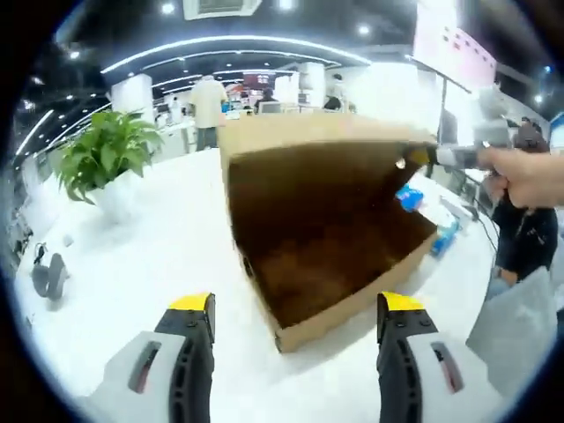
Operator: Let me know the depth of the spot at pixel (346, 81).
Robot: 465cm
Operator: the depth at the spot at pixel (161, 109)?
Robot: 388cm
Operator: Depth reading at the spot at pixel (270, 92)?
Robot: 236cm
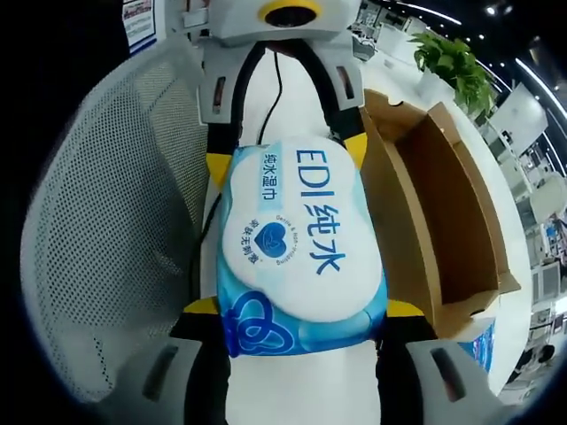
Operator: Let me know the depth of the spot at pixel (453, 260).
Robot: 19cm
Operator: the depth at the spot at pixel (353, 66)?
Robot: 10cm
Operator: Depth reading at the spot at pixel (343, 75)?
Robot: 10cm
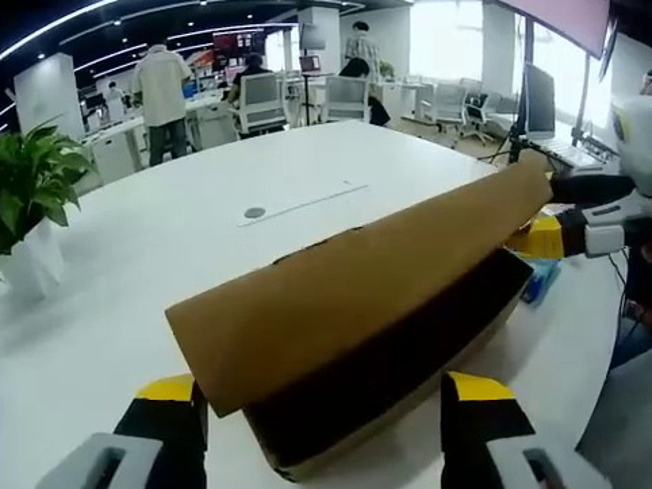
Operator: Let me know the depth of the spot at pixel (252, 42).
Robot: 263cm
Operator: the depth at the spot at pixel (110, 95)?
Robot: 372cm
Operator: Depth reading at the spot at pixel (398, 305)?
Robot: 11cm
